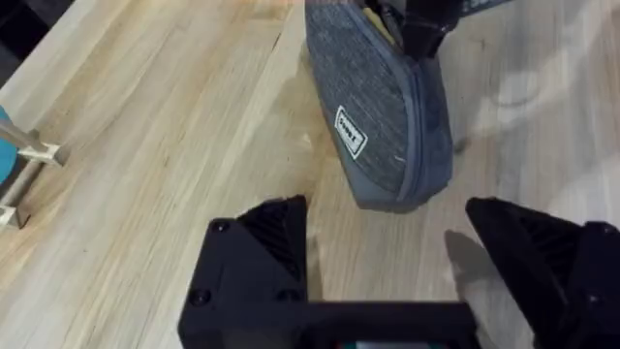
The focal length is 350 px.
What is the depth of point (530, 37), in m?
0.340
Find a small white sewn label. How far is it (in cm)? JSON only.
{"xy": [350, 131], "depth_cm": 24.4}
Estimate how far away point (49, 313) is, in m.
0.280
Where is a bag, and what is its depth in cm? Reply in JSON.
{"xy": [373, 107], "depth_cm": 22.8}
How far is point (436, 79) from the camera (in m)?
0.209
